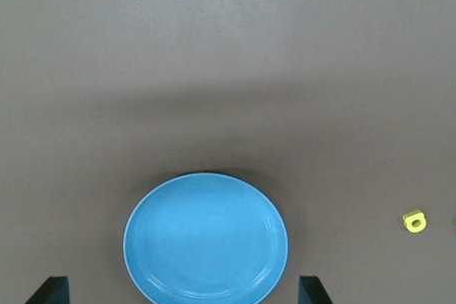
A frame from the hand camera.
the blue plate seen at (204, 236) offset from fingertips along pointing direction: 312 millimetres
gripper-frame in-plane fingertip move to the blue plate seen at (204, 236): 4 millimetres to the right; 88 millimetres down
